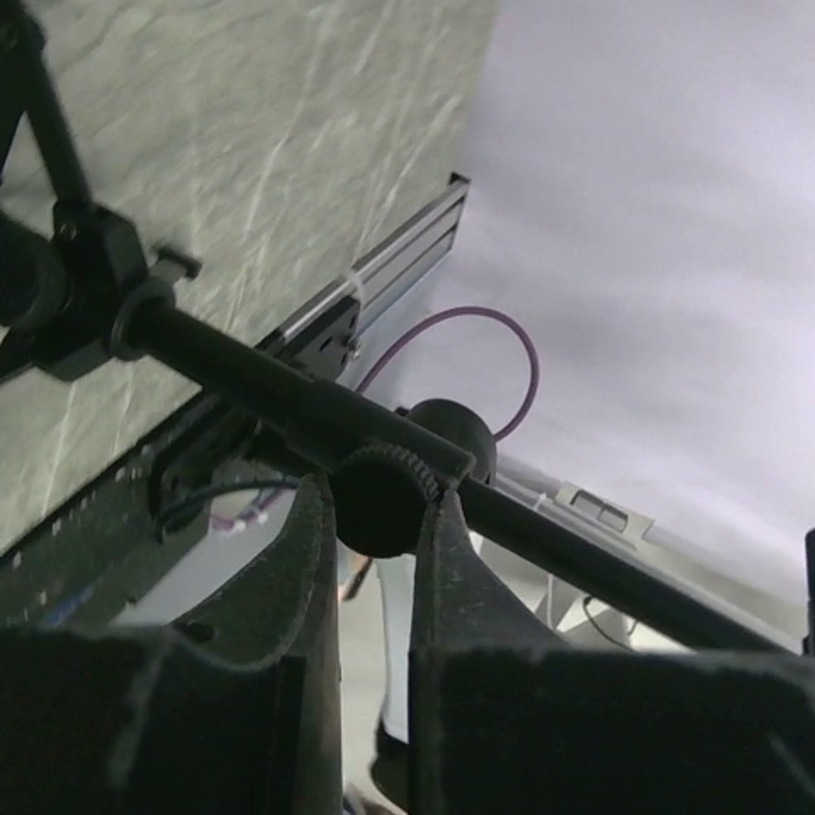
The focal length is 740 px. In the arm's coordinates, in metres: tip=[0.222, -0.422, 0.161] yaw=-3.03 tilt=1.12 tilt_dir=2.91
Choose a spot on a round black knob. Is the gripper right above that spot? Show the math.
Round black knob: at (379, 496)
Where the gripper would land: (39, 312)
Error right in the picture ~ -0.004 m
Error up in the picture ~ 0.017 m (measured in the arm's xy plane; from this camera angle, the point appears below the landing spot)
Picture right, in the arm's axes = (cos(yaw), sin(yaw)) = (cos(-3.03), sin(-3.03)) = (-0.994, -0.111)
Picture up, in the arm's axes = (-sin(yaw), cos(yaw)) = (0.111, -0.994)
Move = error right * picture right + error up * picture up = -0.004 * (-0.994, -0.111) + 0.017 * (0.111, -0.994) = (0.006, -0.016) m
Goal = tip + move = (0.222, -0.422) + (0.006, -0.016) = (0.228, -0.438) m
Length of the move = sqrt(0.006**2 + (-0.016)**2) = 0.017 m
Lined up (within 0.02 m)? 0.017 < 0.02, so yes
